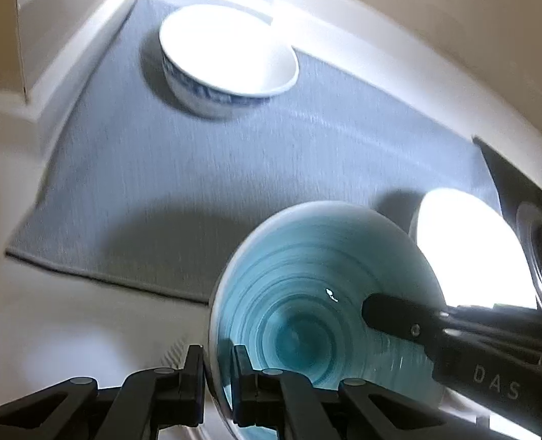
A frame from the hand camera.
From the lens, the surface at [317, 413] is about 7.6 cm away.
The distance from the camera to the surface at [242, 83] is 33.8 cm.
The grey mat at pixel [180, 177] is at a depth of 27.8 cm.
